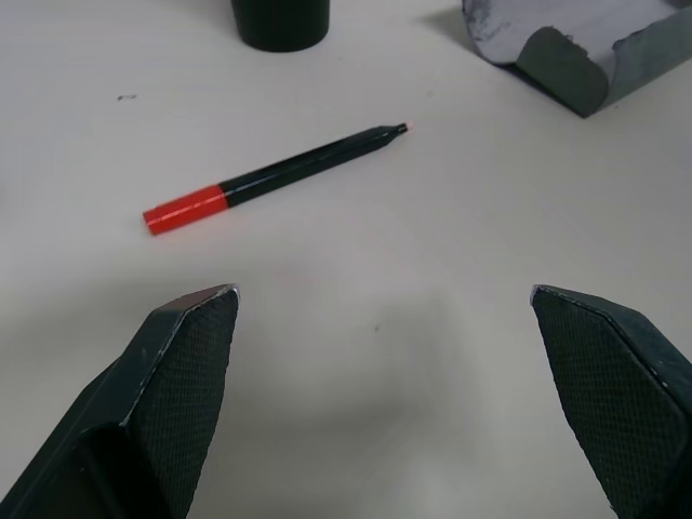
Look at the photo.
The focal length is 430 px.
(1) How far is it from the surface at x=567, y=80 over to the surface at x=439, y=307 (centimetres)?
Solution: 16.2cm
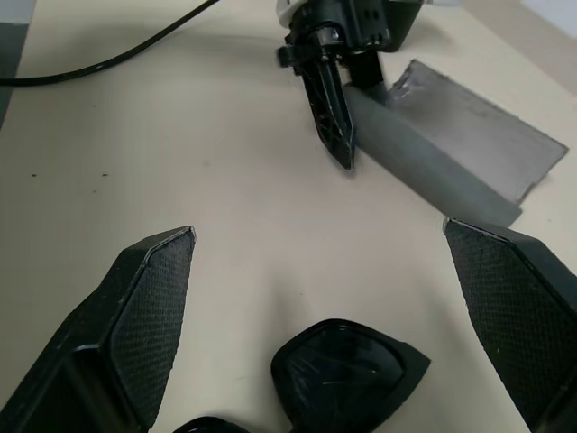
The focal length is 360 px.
(2) How far is it from the surface at x=315, y=85 over to the surface at x=499, y=350 (centimetres)?
Solution: 20.7cm
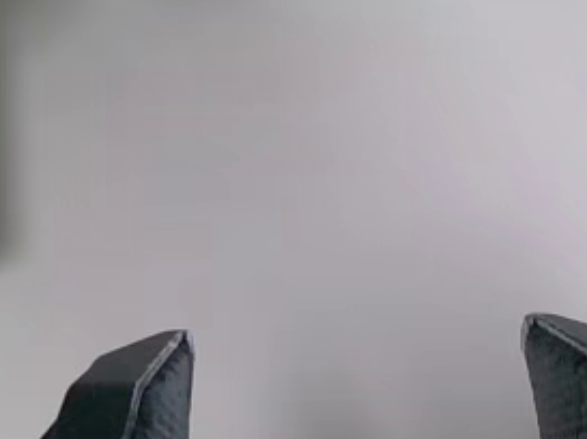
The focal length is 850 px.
(3) How far is it from the surface at x=132, y=349 over to the surface at x=39, y=263 (centimetres)?
Solution: 11.5cm
